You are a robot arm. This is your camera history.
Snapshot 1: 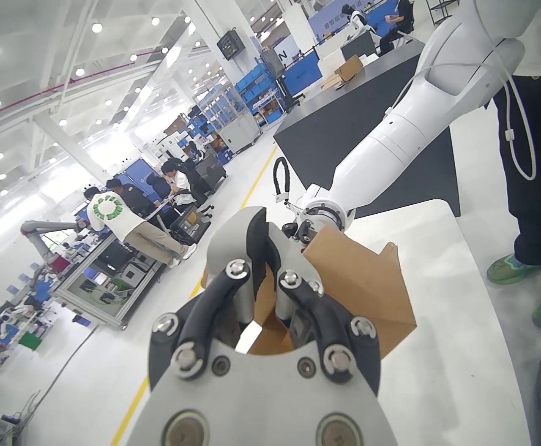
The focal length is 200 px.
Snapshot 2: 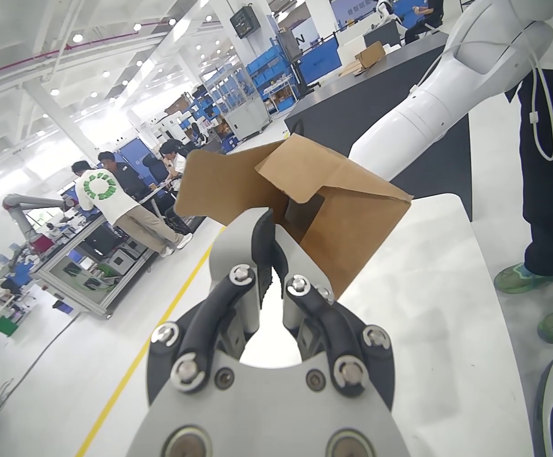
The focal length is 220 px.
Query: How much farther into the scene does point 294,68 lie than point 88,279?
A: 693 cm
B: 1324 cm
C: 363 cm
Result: C
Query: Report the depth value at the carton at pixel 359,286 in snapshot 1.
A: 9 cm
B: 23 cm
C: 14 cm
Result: C
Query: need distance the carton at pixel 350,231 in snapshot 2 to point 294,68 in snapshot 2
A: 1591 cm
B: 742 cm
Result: B
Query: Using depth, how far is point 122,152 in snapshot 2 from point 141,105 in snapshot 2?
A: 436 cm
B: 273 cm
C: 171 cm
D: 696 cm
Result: C
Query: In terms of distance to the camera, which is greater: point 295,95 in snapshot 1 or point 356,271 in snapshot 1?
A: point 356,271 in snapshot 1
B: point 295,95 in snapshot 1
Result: B
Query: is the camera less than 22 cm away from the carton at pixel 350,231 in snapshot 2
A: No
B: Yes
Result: B
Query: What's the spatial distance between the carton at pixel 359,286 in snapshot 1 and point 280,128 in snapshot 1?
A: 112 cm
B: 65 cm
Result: A
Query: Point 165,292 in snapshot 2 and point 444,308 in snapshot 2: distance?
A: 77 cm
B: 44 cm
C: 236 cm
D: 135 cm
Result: C
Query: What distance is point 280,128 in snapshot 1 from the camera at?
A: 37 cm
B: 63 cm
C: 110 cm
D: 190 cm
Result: C
